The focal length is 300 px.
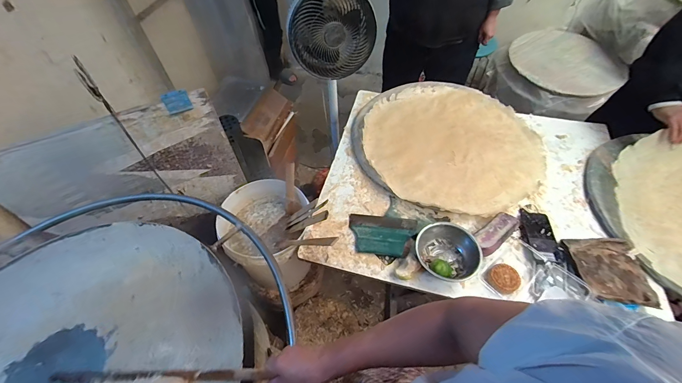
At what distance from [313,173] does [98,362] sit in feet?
4.798

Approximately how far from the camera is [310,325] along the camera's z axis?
3.757ft

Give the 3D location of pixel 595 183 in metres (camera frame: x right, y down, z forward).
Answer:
(0.792, -0.025, 0.938)

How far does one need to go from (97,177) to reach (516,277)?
3.922ft

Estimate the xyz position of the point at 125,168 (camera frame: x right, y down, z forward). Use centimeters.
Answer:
(-64.4, -7.0, 90.2)

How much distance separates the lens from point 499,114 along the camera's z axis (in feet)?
3.734

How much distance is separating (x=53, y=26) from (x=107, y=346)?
0.946 metres

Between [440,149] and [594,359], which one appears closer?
[594,359]

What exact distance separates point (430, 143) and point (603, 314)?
2.863 ft

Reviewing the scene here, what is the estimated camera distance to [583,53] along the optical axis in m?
1.673

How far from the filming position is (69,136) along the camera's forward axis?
2.533 ft

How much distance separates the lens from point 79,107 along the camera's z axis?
987 mm

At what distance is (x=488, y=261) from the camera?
841 millimetres

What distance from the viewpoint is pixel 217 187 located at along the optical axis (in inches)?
42.37

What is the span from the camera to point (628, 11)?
1.596 metres

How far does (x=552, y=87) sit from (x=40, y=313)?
2122 mm

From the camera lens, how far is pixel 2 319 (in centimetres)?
58.1

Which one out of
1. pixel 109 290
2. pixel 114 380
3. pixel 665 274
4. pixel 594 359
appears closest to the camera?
pixel 594 359

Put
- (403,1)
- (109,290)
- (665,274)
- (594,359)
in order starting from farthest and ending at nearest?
(403,1), (665,274), (109,290), (594,359)

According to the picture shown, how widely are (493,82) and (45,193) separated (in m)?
2.170

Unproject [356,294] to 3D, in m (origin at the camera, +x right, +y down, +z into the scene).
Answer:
(0.072, 0.490, 1.428)

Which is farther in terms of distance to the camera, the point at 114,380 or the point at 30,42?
the point at 30,42
